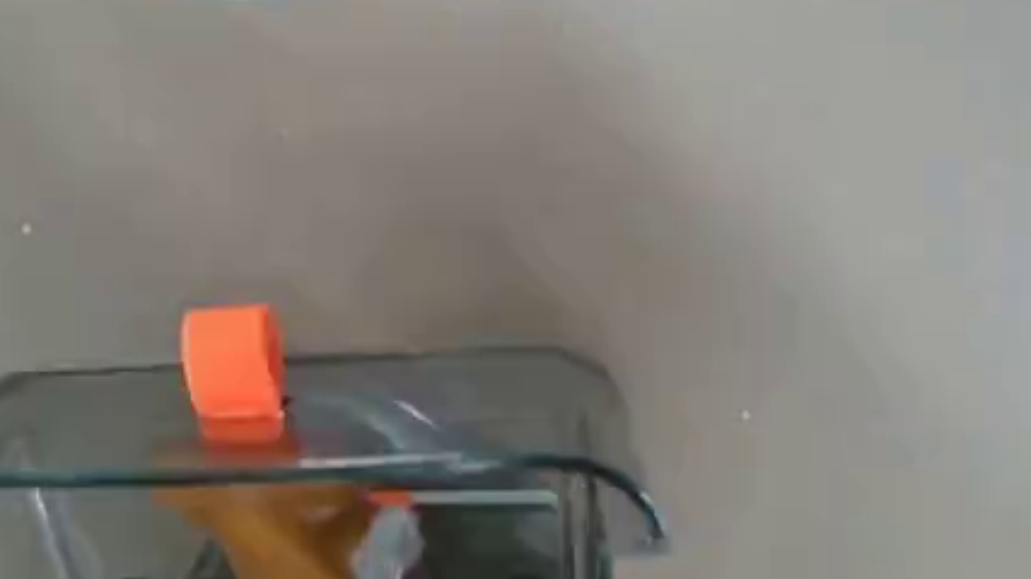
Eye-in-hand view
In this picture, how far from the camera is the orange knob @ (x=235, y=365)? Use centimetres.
Its depth is about 15.2 cm.

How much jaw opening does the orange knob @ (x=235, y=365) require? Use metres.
Approximately 0.016 m.

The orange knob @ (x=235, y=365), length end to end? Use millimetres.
It's about 23 mm long.

